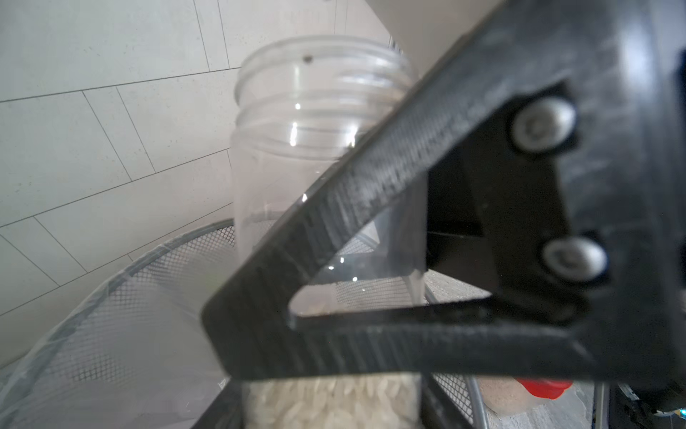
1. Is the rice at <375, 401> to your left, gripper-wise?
Nope.
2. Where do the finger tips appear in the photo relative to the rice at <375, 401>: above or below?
Above.
